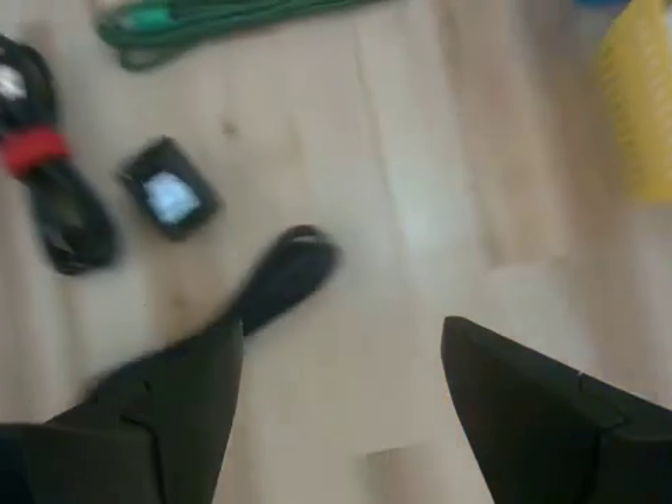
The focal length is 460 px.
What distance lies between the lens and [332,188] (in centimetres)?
24.0

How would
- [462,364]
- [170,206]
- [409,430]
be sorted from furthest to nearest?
[409,430], [170,206], [462,364]

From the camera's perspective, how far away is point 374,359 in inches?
9.25

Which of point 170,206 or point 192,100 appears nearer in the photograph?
point 170,206

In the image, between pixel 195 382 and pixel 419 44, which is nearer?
pixel 195 382

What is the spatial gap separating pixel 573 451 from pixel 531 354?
22 mm

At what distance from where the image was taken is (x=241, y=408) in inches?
8.82

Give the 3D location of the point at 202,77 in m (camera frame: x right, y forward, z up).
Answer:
(-0.072, 0.237, 0.093)

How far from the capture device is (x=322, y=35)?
9.76 inches

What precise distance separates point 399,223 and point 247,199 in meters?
0.08

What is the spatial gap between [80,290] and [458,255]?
0.644 feet

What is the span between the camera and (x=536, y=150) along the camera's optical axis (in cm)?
25.7

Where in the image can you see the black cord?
[277, 280]

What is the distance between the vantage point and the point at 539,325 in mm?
248

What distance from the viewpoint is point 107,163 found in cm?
22.6

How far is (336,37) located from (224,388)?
0.717ft

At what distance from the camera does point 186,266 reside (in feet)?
0.74

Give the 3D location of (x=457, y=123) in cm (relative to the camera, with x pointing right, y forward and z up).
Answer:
(6.5, 25.3, 7.0)
